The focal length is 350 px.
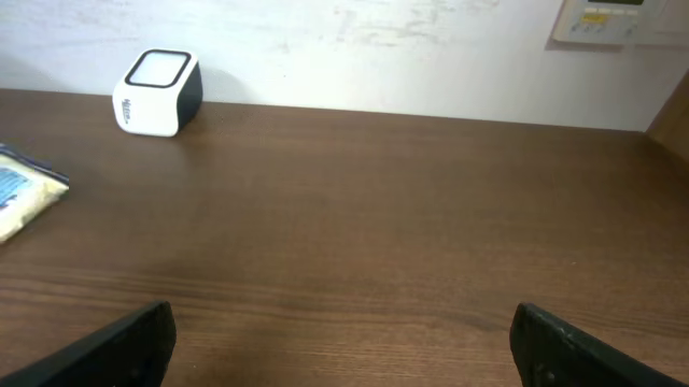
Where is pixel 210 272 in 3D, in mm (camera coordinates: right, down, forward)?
(-115, 70, 306)

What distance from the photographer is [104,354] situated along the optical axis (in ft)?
0.22

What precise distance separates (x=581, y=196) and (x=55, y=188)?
595 millimetres

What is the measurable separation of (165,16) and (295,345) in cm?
52.8

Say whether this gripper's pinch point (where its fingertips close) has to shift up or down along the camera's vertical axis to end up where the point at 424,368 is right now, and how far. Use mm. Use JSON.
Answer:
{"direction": "down", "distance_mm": 91}

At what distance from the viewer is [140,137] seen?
0.49m

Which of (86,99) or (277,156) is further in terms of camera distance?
(86,99)

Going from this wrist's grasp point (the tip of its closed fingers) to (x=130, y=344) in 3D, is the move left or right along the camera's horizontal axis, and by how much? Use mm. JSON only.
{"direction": "left", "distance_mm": 46}

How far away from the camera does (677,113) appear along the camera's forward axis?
1.898 feet

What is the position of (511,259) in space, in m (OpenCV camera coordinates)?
(0.169, 0.067, 0.345)

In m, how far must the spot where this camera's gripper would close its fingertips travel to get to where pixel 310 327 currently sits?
0.19

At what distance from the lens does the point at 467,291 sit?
308 millimetres

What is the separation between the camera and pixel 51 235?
0.33 meters

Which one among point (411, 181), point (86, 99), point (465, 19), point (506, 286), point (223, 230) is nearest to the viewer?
point (506, 286)

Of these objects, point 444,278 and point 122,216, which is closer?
point 444,278

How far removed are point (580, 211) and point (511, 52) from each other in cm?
28.2

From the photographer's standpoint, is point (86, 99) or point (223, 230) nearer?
point (223, 230)

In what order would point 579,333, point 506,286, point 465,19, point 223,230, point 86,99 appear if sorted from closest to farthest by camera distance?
point 579,333 < point 506,286 < point 223,230 < point 465,19 < point 86,99

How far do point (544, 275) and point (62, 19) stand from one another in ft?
2.44

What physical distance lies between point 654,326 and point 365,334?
247 millimetres

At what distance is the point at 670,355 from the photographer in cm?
27.2

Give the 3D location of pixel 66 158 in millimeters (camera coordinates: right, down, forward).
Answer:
(-345, -42, 434)

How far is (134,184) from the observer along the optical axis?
0.40 meters

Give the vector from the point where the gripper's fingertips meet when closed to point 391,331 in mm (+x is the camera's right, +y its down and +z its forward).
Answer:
(39, 74, 177)

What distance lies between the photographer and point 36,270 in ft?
0.96

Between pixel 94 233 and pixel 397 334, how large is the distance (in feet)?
0.97

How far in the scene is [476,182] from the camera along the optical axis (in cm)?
45.8
